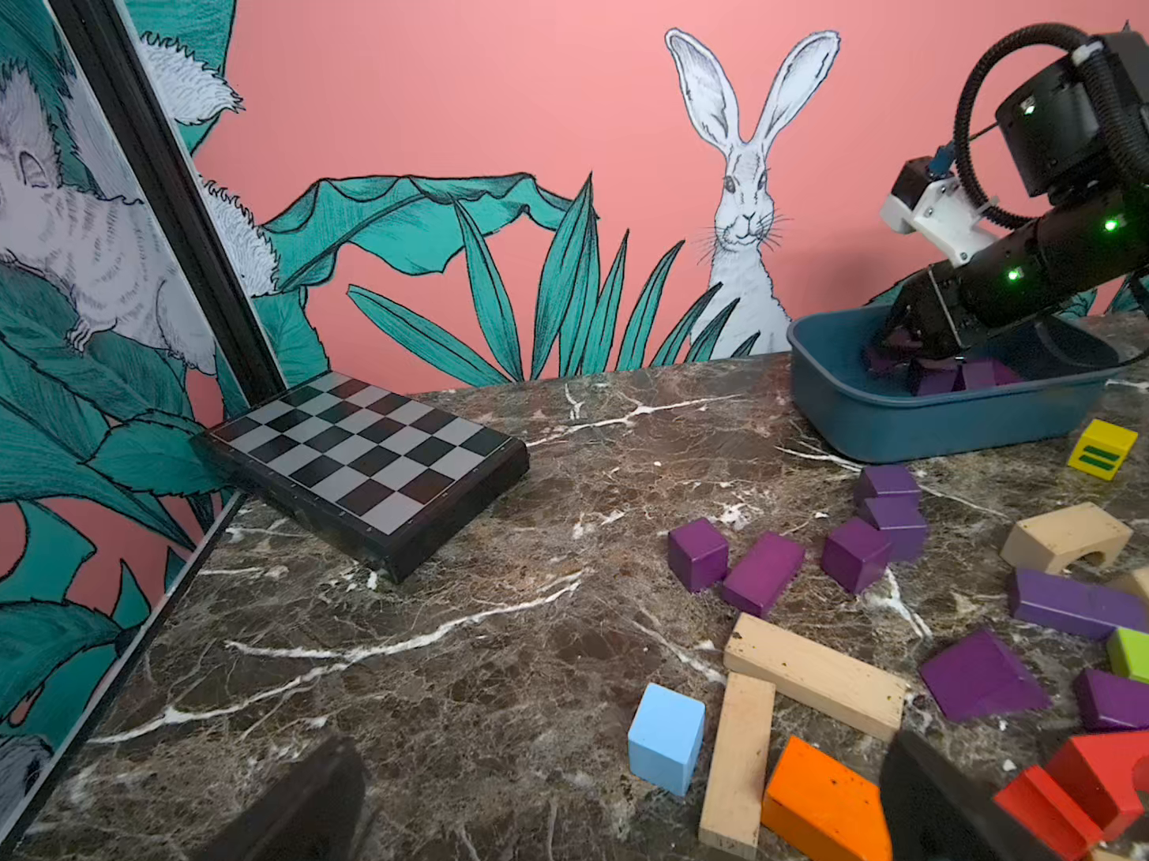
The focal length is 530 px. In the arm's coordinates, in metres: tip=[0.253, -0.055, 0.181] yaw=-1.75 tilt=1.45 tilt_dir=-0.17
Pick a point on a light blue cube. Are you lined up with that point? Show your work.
Light blue cube: pixel (666, 739)
Spot straight below the gripper: below the picture
Offset right in the picture ~ 0.015 m
Offset up in the picture ~ 0.082 m
Picture right, in the arm's axes = (cos(yaw), sin(yaw)) = (cos(-1.75), sin(-1.75)) = (-0.178, -0.984)
Picture up, in the arm's axes = (-sin(yaw), cos(yaw)) = (0.984, -0.178)
Move = offset right * picture right + offset up * picture up = 0.015 * (-0.178, -0.984) + 0.082 * (0.984, -0.178) = (0.078, -0.029) m
Target = tip + move = (0.253, -0.055) + (0.078, -0.029) = (0.331, -0.084) m
Distance to move = sqrt(0.078**2 + (-0.029)**2) = 0.083 m
Lined up (within 0.02 m)? 0.083 >= 0.02, so no
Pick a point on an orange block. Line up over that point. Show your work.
Orange block: pixel (826, 812)
Spot straight below the gripper: below the picture
Offset right in the picture ~ 0.078 m
Offset up in the picture ~ 0.052 m
Picture right, in the arm's axes = (cos(yaw), sin(yaw)) = (cos(-1.75), sin(-1.75)) = (-0.178, -0.984)
Picture up, in the arm's axes = (-sin(yaw), cos(yaw)) = (0.984, -0.178)
Move = offset right * picture right + offset up * picture up = 0.078 * (-0.178, -0.984) + 0.052 * (0.984, -0.178) = (0.037, -0.086) m
Target = tip + move = (0.253, -0.055) + (0.037, -0.086) = (0.290, -0.141) m
Distance to move = sqrt(0.037**2 + (-0.086)**2) = 0.094 m
Lined up to begin with (within 0.02 m)? 0.094 >= 0.02, so no
